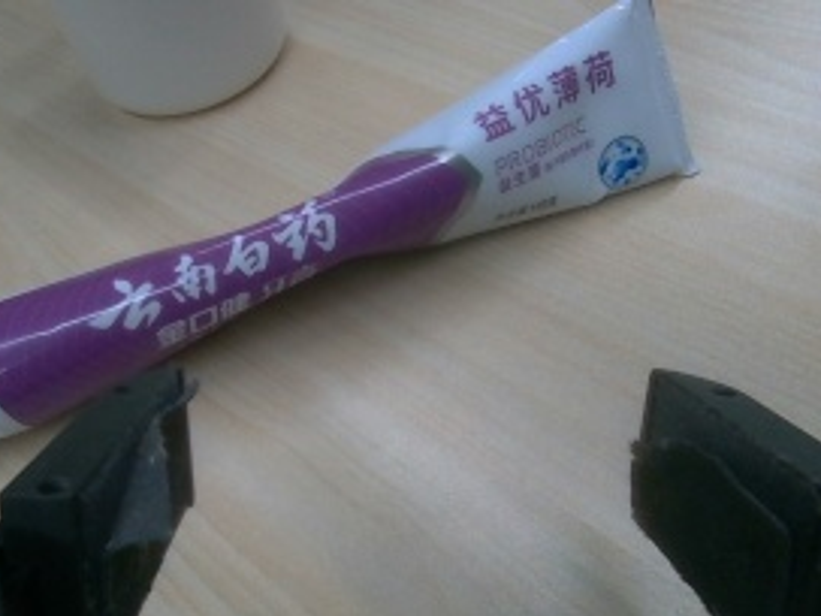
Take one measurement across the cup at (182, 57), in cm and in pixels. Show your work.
Physical size ≈ 6.1 cm
Edge pixels: (76, 57), (276, 57)
Size in the image = 276 - 76 = 200 px
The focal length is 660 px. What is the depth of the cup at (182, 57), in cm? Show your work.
Depth = focal length · physical size / size in the image = 660 · 6.1 / 200 = 20.1 cm
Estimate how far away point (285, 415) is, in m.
0.148
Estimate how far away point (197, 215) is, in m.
0.188
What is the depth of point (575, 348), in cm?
14.6
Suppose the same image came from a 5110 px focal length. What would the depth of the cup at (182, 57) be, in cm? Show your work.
Depth = focal length · physical size / size in the image = 5110 · 6.1 / 200 = 155.9 cm
